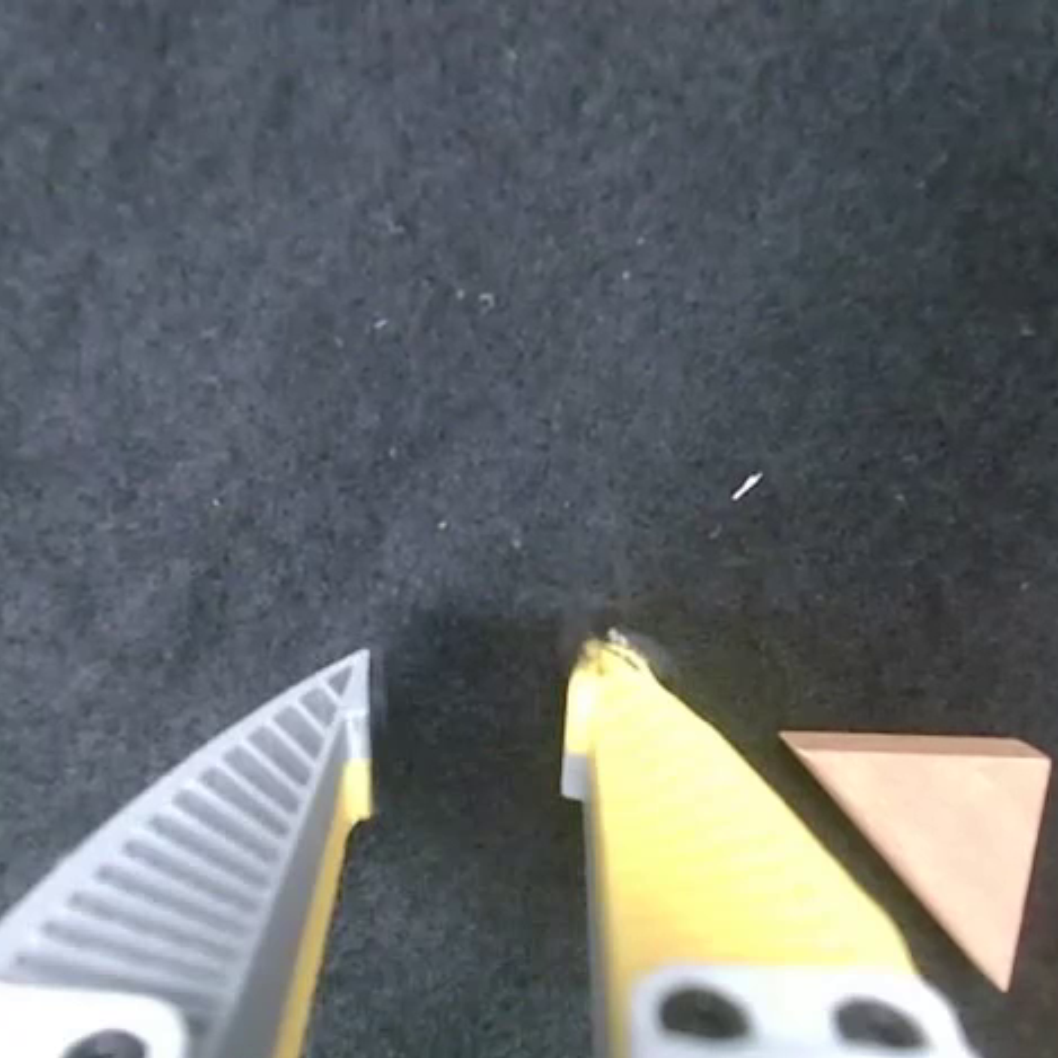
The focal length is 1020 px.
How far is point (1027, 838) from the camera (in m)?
0.133
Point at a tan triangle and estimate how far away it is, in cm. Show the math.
Location: (935, 824)
Edges: (889, 865), (1030, 745)
Apparent size = √((1030 - 889)² + (865 - 745)²) = 185 px
True size ≈ 2.4 cm
Distance from the camera = focal length · true size / apparent size = 1020 · 2.4 / 185 = 13.2 cm
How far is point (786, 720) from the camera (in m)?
0.135
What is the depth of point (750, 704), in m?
0.135
